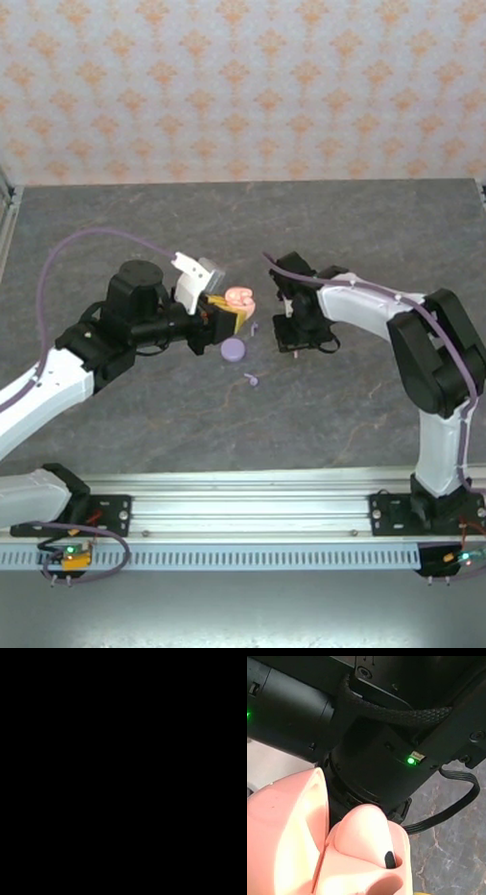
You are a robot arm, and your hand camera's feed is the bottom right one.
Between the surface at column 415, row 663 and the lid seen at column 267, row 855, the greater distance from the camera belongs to the surface at column 415, row 663.
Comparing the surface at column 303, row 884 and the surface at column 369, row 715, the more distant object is the surface at column 369, row 715.
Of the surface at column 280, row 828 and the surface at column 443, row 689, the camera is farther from the surface at column 443, row 689.
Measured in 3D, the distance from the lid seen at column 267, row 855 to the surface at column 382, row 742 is 5.2 in.
